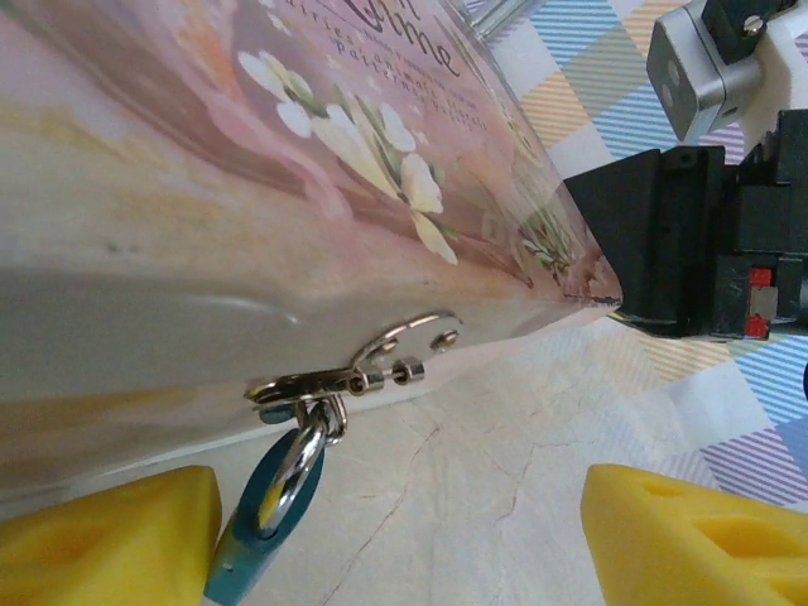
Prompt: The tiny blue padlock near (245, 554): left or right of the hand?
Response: Left.

